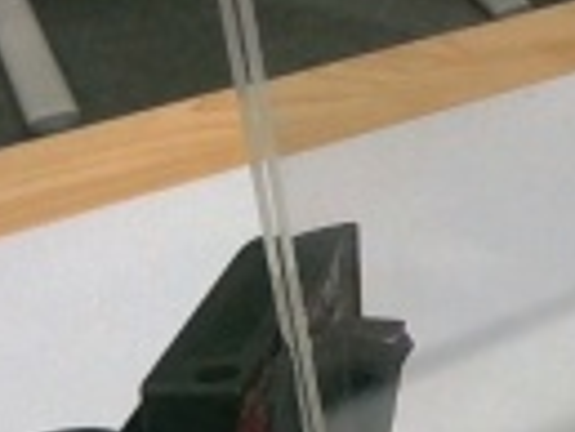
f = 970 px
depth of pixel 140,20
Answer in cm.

Somewhere near 171.1 cm.

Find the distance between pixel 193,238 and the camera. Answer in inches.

Depth: 13.6 in.

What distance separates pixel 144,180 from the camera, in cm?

The camera is 39.6 cm from pixel 144,180.

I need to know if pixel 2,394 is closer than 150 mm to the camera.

no

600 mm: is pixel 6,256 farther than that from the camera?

no

